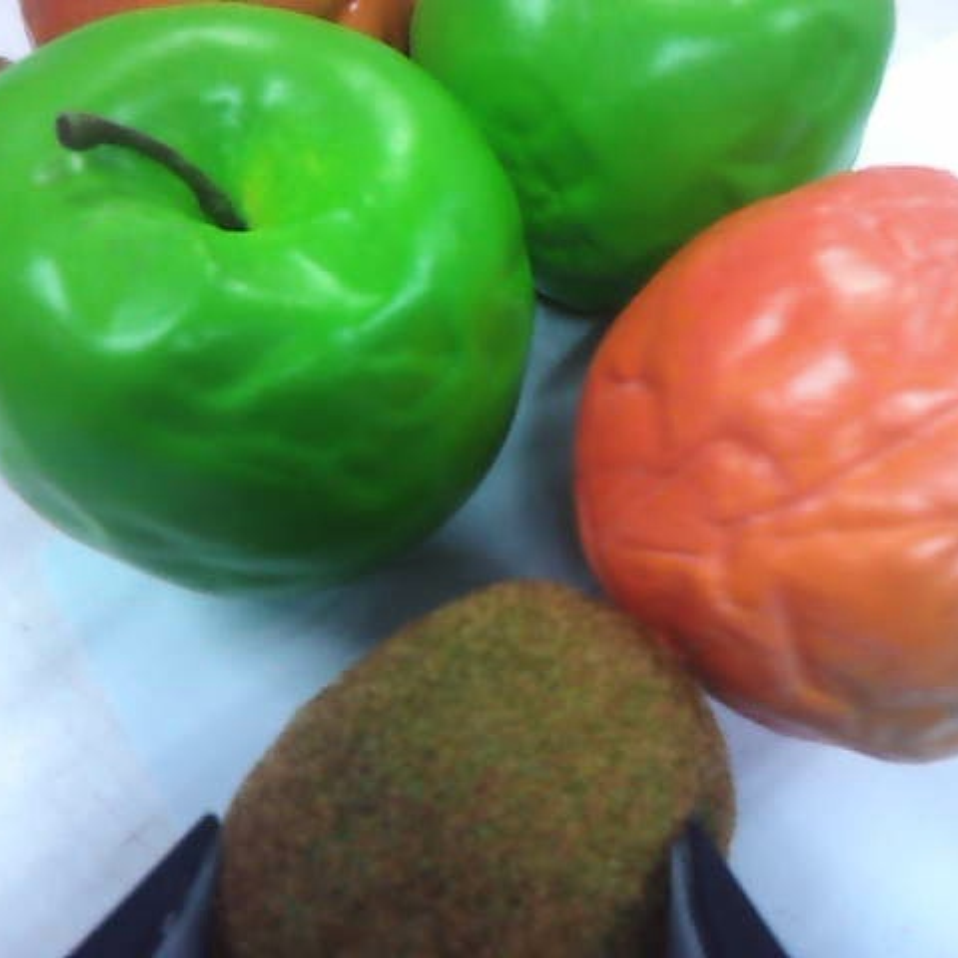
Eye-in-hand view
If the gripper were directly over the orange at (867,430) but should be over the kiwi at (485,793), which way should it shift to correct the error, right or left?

Left.

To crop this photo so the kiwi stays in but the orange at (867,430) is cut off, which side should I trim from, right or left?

Right.

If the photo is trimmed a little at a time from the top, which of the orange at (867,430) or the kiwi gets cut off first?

The orange.

